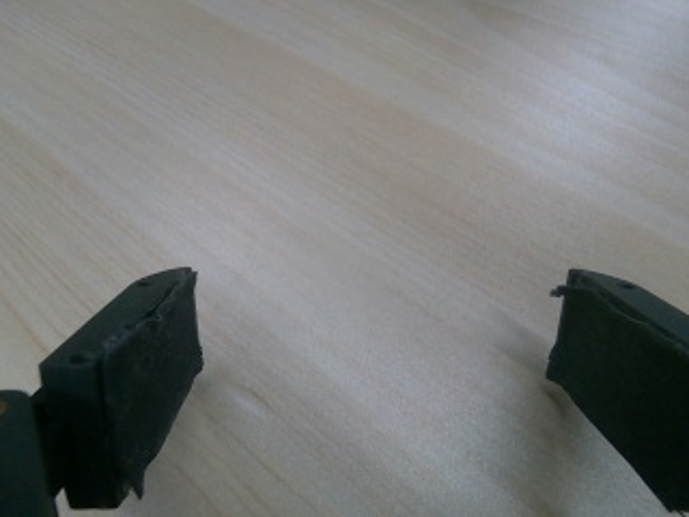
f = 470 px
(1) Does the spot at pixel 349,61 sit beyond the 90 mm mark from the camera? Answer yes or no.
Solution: Yes
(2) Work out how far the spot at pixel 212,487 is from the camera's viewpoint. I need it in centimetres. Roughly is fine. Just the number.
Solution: 9
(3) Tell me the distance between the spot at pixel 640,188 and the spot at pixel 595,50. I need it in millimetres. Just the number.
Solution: 62
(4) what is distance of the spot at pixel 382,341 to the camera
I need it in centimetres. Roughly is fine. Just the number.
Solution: 11
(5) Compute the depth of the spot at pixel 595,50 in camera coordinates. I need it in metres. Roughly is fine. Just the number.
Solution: 0.17
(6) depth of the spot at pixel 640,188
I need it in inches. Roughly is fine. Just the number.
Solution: 5
